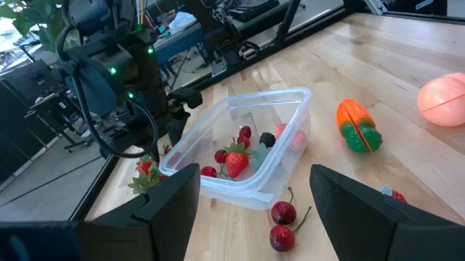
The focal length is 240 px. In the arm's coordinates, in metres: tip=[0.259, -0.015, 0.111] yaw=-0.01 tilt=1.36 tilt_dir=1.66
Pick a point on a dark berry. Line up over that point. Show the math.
Dark berry: pixel (268, 139)
Spot straight below the gripper: below the image
Error right in the image ≈ -0.015 m
Error up in the image ≈ 0.180 m
Image right, in the arm's axes = (cos(yaw), sin(yaw)) = (cos(-0.01), sin(-0.01)) = (1.000, -0.010)
Image up, in the arm's axes = (-sin(yaw), cos(yaw)) = (0.010, 1.000)
Move = error right × image right + error up × image up = -0.015 × (1.000, -0.010) + 0.180 × (0.010, 1.000) = (-0.013, 0.180) m
Goal = tip + move = (0.259, -0.015) + (-0.013, 0.180) = (0.246, 0.165) m
Distance to move = √((-0.013)² + 0.180²) = 0.180 m
Lined up before moving (within 0.02 m)? 0.180 ≥ 0.02, so no
